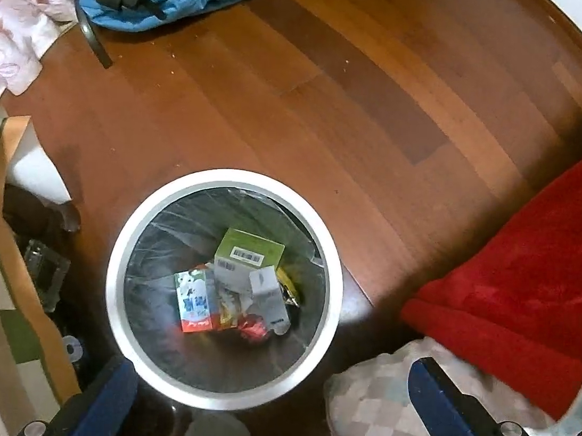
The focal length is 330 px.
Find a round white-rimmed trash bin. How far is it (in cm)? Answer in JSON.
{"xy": [174, 232], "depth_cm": 38.6}
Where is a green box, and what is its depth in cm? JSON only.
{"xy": [243, 251], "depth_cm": 43.5}
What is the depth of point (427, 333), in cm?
33.7
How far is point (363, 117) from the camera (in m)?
0.60
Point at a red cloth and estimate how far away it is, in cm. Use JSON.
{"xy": [547, 266], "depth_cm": 26.0}
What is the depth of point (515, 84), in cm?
58.5
